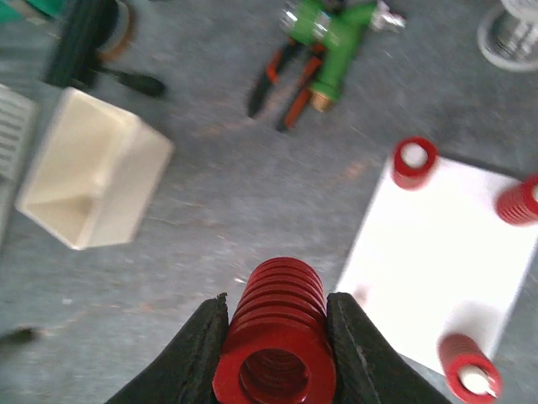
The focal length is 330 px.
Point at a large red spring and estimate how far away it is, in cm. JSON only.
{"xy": [473, 378], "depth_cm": 19.1}
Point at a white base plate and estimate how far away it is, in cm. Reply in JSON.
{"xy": [435, 268], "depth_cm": 26.0}
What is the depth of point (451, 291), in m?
0.254
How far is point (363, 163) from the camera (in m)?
0.302
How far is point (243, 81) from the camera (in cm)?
35.7
